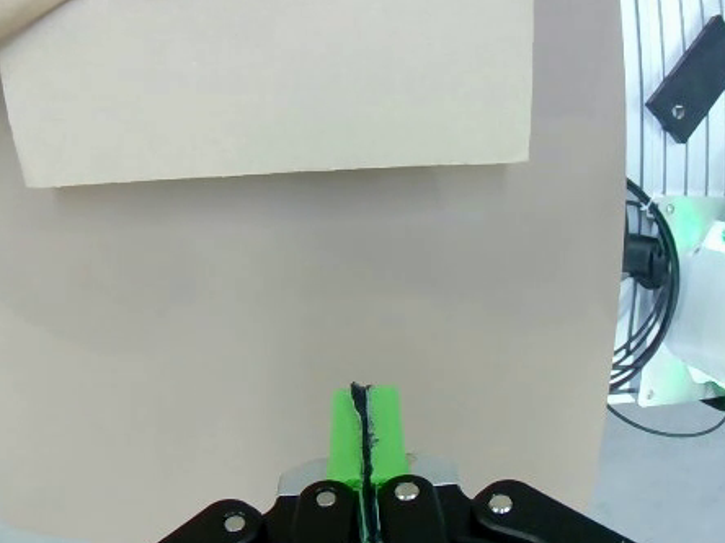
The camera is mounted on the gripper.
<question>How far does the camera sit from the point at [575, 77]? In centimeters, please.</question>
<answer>41.3</answer>
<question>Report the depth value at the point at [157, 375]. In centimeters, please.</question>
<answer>45.1</answer>
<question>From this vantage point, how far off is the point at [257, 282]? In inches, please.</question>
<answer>17.2</answer>
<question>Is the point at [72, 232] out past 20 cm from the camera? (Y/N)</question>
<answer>Y</answer>
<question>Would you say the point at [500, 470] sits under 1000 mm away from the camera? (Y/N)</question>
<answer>Y</answer>
